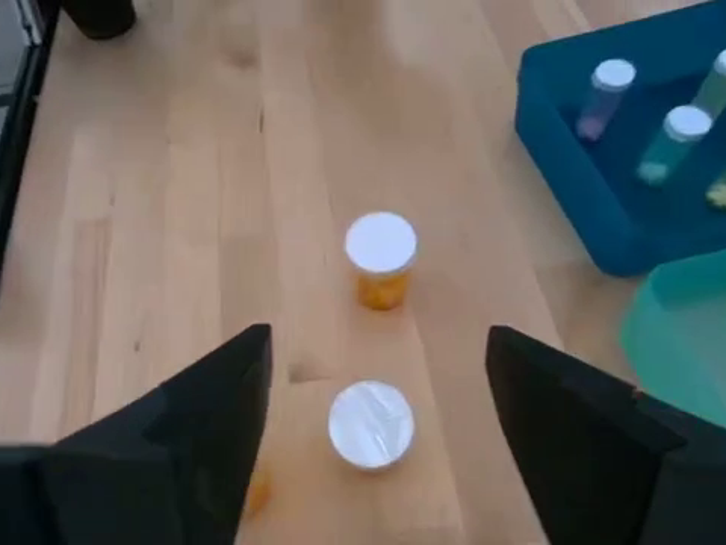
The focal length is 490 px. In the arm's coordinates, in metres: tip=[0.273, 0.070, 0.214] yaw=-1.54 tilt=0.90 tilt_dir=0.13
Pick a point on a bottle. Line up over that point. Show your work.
Bottle: at (688, 121)
Spot straight below the gripper: (398, 491)
Error right in the image ≈ 0.218 m
Error up in the image ≈ 0.224 m
Image right, in the arm's axes = (cos(yaw), sin(yaw)) = (cos(-1.54), sin(-1.54)) = (0.031, -1.000)
Image up, in the arm's axes = (-sin(yaw), cos(yaw)) = (1.000, 0.031)
Move = error right · image right + error up · image up = 0.218 · (0.031, -1.000) + 0.224 · (1.000, 0.031) = (0.231, -0.211) m
Target = tip + move = (0.273, 0.070) + (0.231, -0.211) = (0.504, -0.141) m
Length of the move = √(0.231² + (-0.211)²) = 0.313 m
Lined up already (within 0.02 m)? 0.313 ≥ 0.02, so no
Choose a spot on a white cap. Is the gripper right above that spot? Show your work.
White cap: at (380, 239)
Spot straight below the gripper: (398, 491)
Error right in the image ≈ -0.001 m
Error up in the image ≈ 0.139 m
Image right, in the arm's axes = (cos(yaw), sin(yaw)) = (cos(-1.54), sin(-1.54)) = (0.031, -1.000)
Image up, in the arm's axes = (-sin(yaw), cos(yaw)) = (1.000, 0.031)
Move = error right · image right + error up · image up = -0.001 · (0.031, -1.000) + 0.139 · (1.000, 0.031) = (0.139, 0.005) m
Target = tip + move = (0.273, 0.070) + (0.139, 0.005) = (0.412, 0.075) m
Length of the move = √(0.139² + 0.005²) = 0.139 m
Lined up (within 0.02 m)? 0.139 ≥ 0.02, so no
